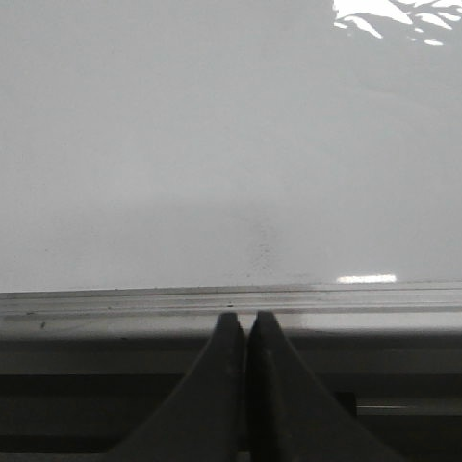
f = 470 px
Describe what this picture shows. A plain pale grey-white surface with bright glare at the top right ends at a lighter rim, with dark horizontal bands below it and dark gripper fingers at the bottom centre.
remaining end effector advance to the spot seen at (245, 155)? 104 millimetres
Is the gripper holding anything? No, the gripper does not appear to be holding anything.
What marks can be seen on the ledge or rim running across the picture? Small dark specks and scuffs
